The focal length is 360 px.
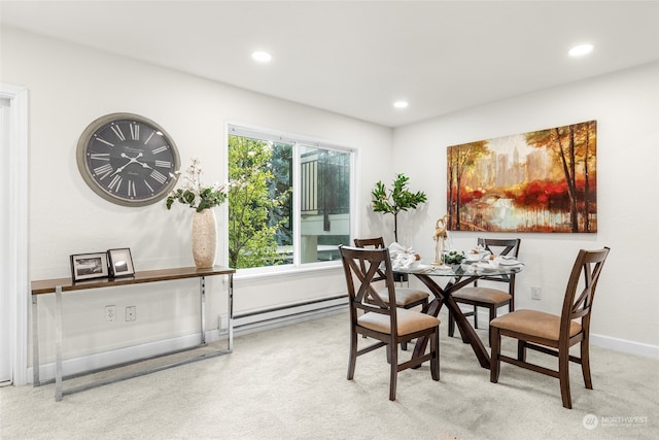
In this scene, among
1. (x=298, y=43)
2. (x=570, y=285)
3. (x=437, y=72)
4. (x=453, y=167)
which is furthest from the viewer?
(x=453, y=167)

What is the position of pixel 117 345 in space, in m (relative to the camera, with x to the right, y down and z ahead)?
(-1.72, 1.02, 2.95)

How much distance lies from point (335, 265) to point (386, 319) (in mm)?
2159

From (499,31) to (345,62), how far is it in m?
1.19

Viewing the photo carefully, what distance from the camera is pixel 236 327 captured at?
362 centimetres

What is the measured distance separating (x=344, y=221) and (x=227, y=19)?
2.95m

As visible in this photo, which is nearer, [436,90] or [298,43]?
[298,43]

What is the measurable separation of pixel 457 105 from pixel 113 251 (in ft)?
12.6

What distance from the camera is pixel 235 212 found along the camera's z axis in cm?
386

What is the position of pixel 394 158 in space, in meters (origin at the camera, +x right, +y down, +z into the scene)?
(0.95, -0.90, 5.27)

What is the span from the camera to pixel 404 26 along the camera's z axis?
253 centimetres

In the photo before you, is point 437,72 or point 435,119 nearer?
point 437,72

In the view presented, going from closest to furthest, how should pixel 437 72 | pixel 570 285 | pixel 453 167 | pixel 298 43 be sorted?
pixel 570 285 → pixel 298 43 → pixel 437 72 → pixel 453 167

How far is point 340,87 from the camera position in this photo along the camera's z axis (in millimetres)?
3678

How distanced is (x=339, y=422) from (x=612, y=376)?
2133mm

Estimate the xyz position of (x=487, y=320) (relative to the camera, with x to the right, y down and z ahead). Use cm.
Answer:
(180, 115, 413)

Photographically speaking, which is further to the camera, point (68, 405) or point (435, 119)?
point (435, 119)

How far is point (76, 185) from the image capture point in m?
2.78

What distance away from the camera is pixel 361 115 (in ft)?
15.4

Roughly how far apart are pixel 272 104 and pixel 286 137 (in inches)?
15.4

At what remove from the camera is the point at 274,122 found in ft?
13.0

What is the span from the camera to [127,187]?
2.98 metres

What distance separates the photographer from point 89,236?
111 inches
